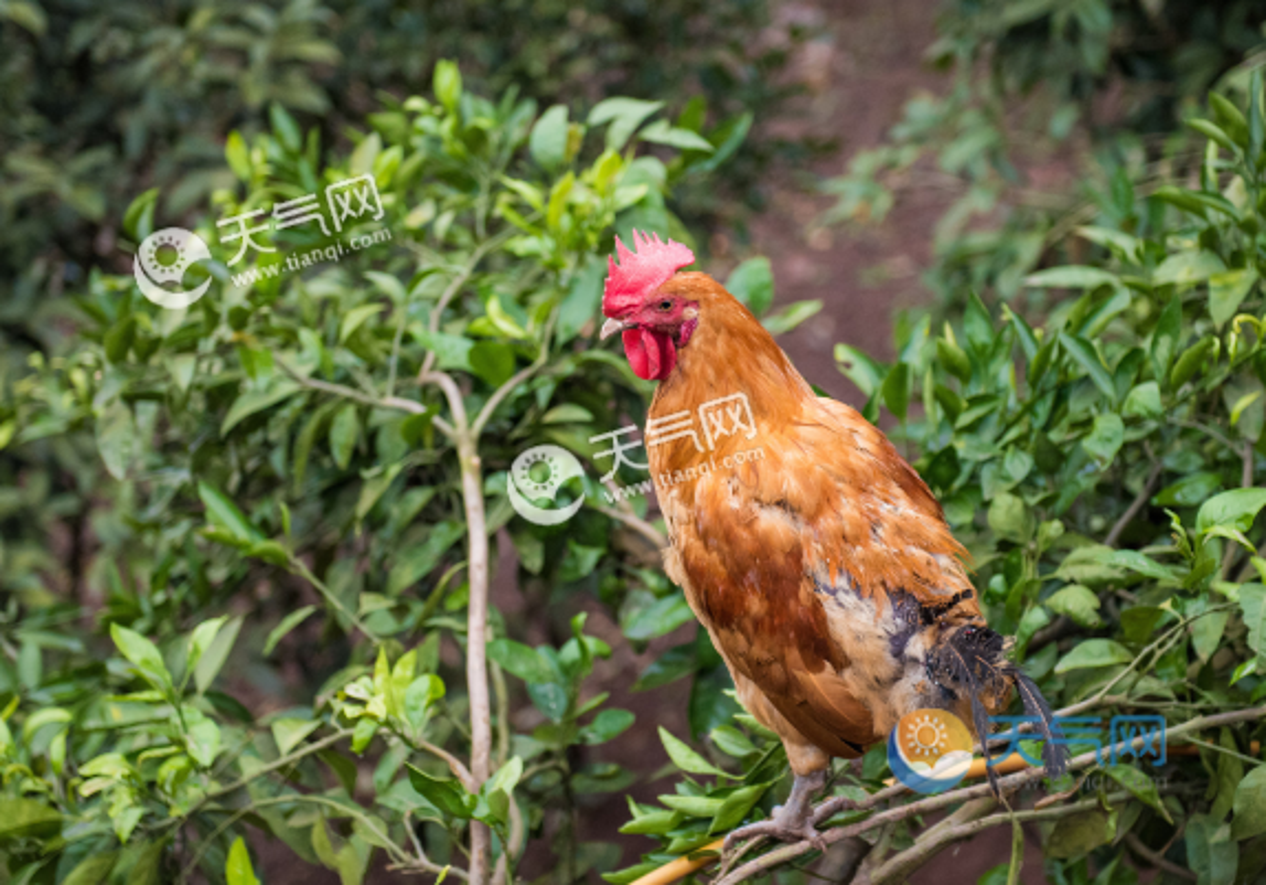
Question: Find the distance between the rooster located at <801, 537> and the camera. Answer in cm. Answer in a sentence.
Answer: The range from the camera to the rooster located at <801, 537> is 85.4 cm.

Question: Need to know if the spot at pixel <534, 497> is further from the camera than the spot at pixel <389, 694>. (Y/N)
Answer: Y

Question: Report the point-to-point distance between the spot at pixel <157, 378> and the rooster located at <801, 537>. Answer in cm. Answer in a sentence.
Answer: The vector from the spot at pixel <157, 378> to the rooster located at <801, 537> has a length of 58.0 cm.

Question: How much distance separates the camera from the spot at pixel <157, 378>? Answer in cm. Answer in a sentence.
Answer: In this image, the depth of the spot at pixel <157, 378> is roughly 111.7 cm.

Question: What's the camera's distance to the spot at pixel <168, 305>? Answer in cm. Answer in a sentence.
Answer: The distance from the camera to the spot at pixel <168, 305> is 111.9 cm.

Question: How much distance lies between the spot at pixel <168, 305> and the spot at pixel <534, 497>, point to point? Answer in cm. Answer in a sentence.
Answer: The spot at pixel <534, 497> lies at a distance from the spot at pixel <168, 305> of about 36.9 cm.

